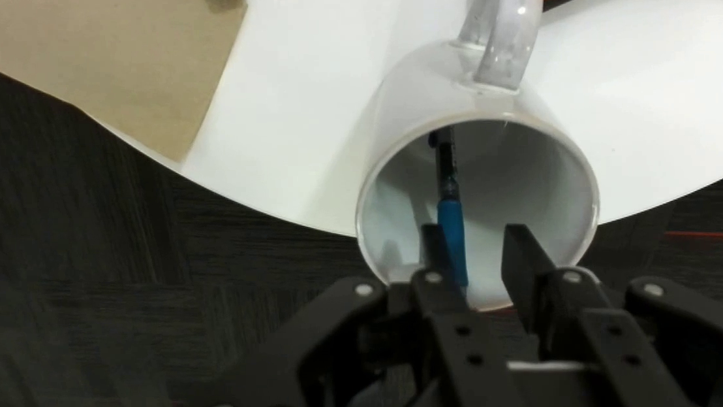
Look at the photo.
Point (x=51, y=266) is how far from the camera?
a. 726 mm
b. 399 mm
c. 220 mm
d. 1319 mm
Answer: d
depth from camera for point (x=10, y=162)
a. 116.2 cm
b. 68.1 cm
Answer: a
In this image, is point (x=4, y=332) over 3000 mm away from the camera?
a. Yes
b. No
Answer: b
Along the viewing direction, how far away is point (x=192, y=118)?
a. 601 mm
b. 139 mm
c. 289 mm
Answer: c
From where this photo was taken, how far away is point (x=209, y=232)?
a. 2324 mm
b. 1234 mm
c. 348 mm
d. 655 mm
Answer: b
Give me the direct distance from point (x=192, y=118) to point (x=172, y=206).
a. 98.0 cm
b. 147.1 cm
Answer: a
